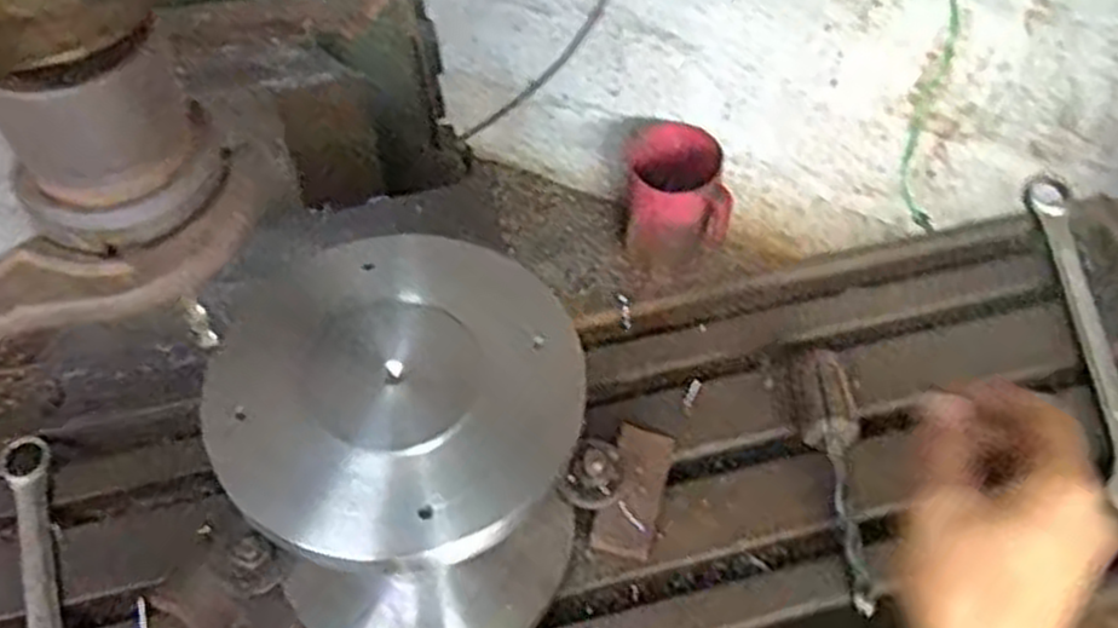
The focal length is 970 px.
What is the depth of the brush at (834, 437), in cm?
56.9
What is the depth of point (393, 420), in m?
0.410
